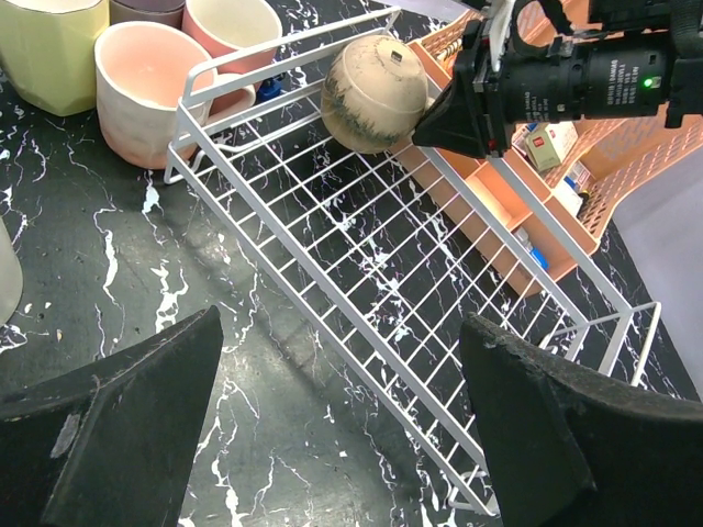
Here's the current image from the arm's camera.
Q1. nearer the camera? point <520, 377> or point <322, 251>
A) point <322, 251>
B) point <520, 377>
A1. B

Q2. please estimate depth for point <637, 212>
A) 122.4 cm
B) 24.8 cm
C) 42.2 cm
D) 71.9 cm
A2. D

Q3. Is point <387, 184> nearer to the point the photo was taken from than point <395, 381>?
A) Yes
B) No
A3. B

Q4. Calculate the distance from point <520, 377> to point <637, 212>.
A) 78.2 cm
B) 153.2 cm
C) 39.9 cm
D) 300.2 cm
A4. A

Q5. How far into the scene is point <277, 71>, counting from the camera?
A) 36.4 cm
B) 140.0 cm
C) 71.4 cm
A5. A

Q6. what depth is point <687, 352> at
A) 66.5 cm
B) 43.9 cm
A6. A

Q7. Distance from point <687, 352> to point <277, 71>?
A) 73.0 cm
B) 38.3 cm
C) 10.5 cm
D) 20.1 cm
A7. A

